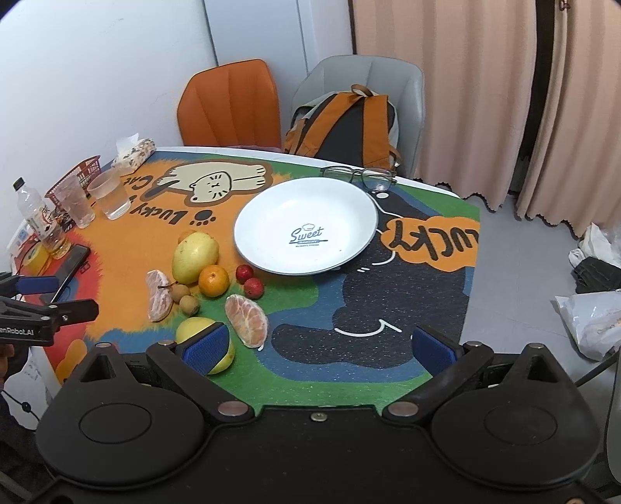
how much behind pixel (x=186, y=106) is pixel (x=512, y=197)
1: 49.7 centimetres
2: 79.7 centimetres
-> 1
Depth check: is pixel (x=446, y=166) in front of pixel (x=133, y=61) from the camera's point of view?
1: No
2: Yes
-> 1
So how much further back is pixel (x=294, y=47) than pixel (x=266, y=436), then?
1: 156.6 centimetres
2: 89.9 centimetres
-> 2
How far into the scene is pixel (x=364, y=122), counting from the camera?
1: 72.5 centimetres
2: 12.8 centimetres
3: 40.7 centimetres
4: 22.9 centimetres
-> 1
